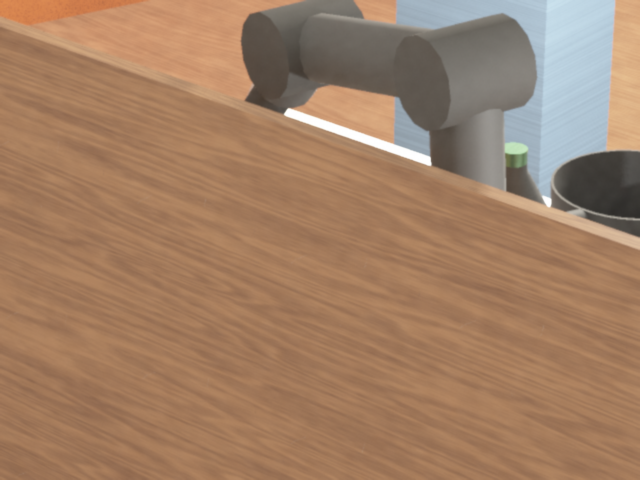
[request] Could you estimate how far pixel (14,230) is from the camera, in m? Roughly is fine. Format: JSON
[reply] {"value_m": 2.9}
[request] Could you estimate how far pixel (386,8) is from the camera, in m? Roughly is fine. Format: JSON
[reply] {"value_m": 6.1}
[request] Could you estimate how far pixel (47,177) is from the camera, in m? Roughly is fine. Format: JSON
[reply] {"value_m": 2.8}
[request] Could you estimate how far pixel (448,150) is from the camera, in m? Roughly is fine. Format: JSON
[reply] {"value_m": 2.5}
